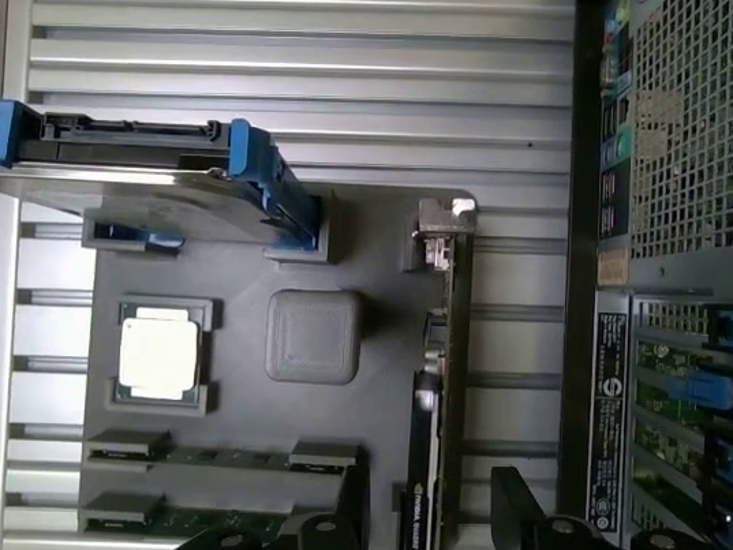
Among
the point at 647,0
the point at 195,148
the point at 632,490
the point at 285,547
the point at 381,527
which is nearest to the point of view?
the point at 285,547

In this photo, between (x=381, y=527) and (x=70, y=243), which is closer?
(x=381, y=527)

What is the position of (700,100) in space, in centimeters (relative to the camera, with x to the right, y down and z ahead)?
(12.6, -6.6, 19.5)

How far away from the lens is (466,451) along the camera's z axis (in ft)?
1.019

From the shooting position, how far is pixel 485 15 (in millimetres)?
318

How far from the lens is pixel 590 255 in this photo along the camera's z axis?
0.292 m

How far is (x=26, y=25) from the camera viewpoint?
1.094 ft

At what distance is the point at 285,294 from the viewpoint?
0.172 metres

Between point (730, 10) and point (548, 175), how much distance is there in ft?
0.462

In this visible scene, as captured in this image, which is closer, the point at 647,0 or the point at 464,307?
the point at 647,0

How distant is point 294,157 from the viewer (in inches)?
12.70

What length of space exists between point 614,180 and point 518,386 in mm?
127

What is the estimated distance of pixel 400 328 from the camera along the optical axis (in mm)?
308

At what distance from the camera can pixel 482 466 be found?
30.9 centimetres

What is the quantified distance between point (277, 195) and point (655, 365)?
8.80 inches

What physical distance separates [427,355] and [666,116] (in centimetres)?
14.4

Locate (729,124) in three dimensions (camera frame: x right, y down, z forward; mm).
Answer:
(124, -51, 176)

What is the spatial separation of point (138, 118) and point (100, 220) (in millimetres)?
94

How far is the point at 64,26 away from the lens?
33.3 cm

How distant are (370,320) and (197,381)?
0.102 metres

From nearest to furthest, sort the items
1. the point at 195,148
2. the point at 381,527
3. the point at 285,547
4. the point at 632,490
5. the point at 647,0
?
the point at 285,547
the point at 195,148
the point at 647,0
the point at 632,490
the point at 381,527

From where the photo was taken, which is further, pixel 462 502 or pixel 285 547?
pixel 462 502

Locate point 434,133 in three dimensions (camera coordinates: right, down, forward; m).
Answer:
(0.041, -0.084, 0.318)
